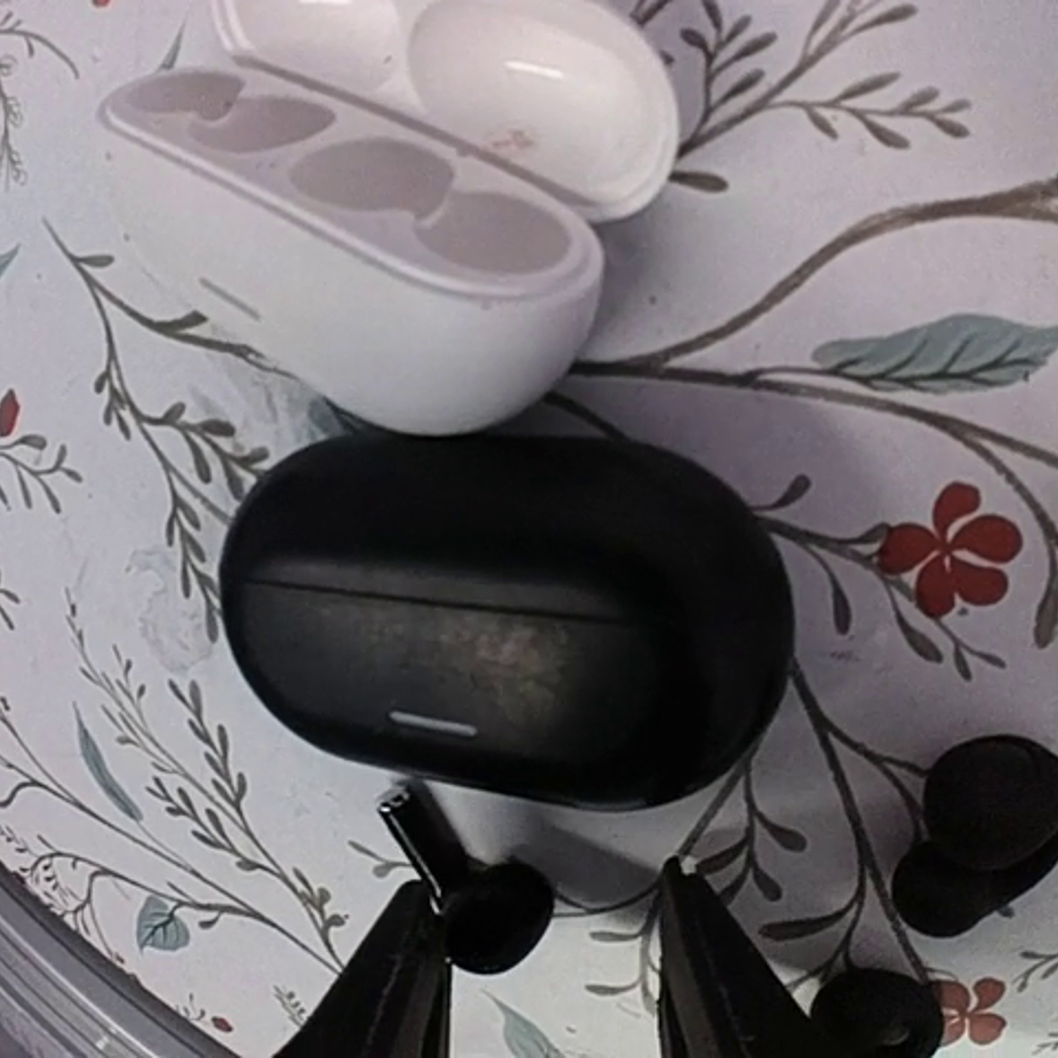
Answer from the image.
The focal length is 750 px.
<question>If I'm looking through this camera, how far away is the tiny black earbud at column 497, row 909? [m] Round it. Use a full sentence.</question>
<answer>The distance from the camera to the tiny black earbud at column 497, row 909 is 0.10 metres.</answer>
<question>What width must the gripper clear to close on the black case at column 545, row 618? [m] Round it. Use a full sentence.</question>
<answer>The real width of the black case at column 545, row 618 is roughly 0.04 metres.</answer>
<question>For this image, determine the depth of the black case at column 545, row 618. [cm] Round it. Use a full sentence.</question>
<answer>The depth of the black case at column 545, row 618 is 7 centimetres.</answer>
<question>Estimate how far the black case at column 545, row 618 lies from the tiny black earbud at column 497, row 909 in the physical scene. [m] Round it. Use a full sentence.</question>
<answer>Going straight from the tiny black earbud at column 497, row 909 to the black case at column 545, row 618 covers 0.05 metres.</answer>
